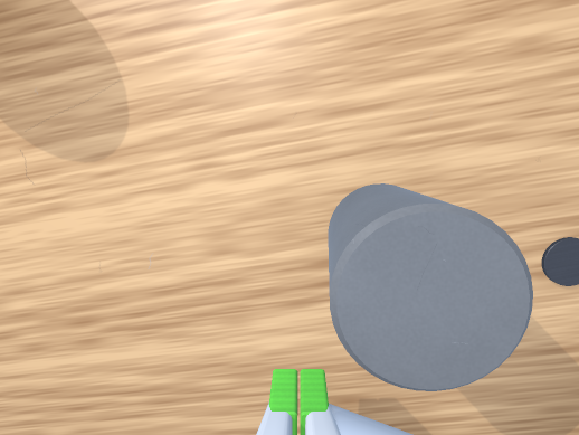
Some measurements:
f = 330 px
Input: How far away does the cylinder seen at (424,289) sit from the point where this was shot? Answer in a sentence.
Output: It's about 0.067 m away.
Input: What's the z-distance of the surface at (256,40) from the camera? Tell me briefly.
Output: Looks like 0.126 m.
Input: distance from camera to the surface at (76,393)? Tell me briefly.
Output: 0.161 m.
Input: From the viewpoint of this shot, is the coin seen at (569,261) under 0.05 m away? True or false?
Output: false
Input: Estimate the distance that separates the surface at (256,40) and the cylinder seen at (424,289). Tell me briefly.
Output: ~0.109 m
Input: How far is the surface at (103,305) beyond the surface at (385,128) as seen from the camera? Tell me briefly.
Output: By about 0.026 m.
